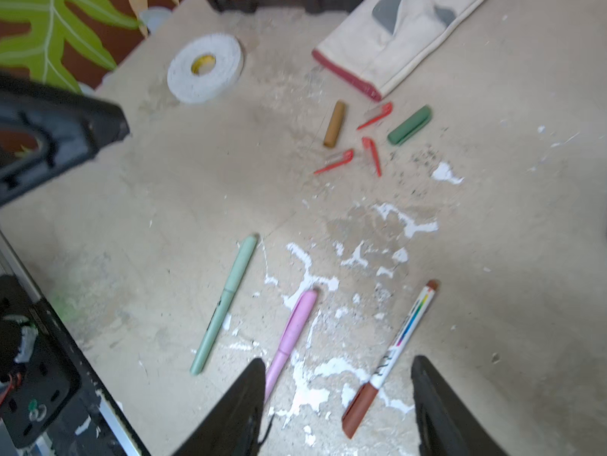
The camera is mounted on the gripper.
Q: Estimate how much forward motion is left before the fingertips come level with the white-and-brown pen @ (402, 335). Reply in plain English.
A: The fingertips would draw even with the white-and-brown pen after a forward move of 9.9cm.
Q: gripper has to go left to reach the white-and-brown pen?
A: No.
